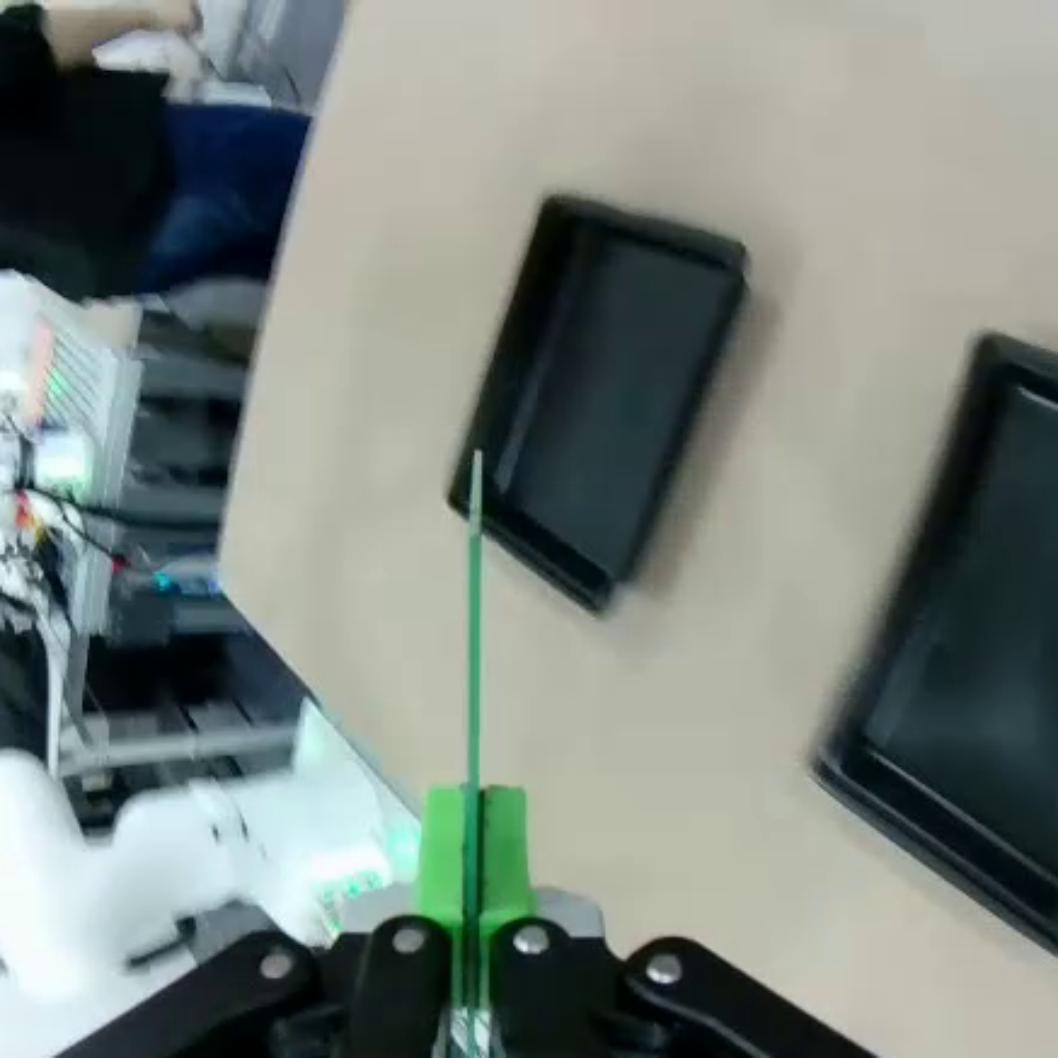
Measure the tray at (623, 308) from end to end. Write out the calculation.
Physical size ≈ 19.0 cm
Endpoints: (536, 570), (653, 221)
Size in pixels = √((653 - 536)² + (570 - 221)²) = 368 px
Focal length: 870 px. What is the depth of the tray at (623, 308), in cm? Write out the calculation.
Depth = focal length · physical size / size in pixels = 870 · 19.0 / 368 = 44.9 cm
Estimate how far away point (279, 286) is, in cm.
72.6
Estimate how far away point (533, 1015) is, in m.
0.091
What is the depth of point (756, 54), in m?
0.359
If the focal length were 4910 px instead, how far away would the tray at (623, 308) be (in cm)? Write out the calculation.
Depth = focal length · physical size / size in pixels = 4910 · 19.0 / 368 = 253.5 cm
